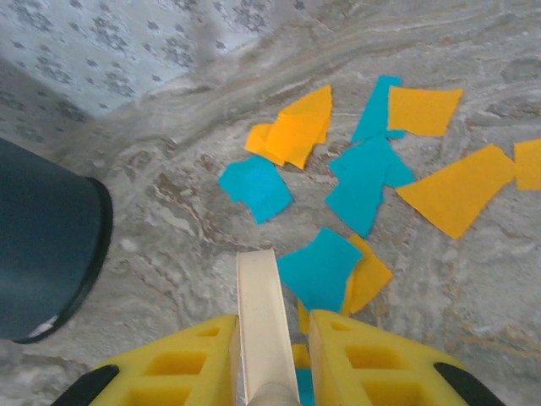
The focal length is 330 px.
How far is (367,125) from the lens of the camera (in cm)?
30.2

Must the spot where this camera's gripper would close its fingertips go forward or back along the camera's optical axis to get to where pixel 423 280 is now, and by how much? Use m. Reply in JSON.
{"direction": "forward", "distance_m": 0.138}

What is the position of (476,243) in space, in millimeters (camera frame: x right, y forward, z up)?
(141, 225, -27)

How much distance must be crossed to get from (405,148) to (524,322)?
0.148 meters

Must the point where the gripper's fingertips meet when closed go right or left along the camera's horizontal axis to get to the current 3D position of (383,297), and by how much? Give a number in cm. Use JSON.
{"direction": "right", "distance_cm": 8.0}

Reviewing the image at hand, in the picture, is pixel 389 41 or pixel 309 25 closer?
pixel 389 41

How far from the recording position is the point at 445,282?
0.225m

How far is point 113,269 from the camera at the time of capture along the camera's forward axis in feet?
1.282

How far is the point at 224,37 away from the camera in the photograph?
433 mm

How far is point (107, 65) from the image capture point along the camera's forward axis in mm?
467

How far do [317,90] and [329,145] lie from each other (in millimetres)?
71

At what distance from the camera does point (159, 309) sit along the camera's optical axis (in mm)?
334

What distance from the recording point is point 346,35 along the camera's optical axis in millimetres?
360

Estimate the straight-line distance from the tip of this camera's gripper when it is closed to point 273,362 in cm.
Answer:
6.4

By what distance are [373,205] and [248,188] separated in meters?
0.128

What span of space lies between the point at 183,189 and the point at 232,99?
127 mm

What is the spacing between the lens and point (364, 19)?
0.357 metres

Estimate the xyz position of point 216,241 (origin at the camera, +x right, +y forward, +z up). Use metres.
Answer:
(-0.055, 0.333, -0.038)

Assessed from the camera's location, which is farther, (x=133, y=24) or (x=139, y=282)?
(x=133, y=24)

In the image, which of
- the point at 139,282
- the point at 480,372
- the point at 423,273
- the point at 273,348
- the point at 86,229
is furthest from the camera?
the point at 86,229

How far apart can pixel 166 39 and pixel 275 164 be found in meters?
0.248

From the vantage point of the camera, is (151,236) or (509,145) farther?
(151,236)

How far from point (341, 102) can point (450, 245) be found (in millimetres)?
171

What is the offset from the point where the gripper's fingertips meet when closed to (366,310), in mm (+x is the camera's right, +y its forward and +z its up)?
(69, 148, -43)

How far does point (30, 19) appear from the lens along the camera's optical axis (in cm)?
40.4

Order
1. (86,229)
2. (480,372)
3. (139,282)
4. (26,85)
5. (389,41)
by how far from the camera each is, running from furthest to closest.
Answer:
(26,85)
(86,229)
(139,282)
(389,41)
(480,372)

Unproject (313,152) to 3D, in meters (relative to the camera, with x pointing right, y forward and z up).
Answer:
(0.040, 0.320, 0.049)
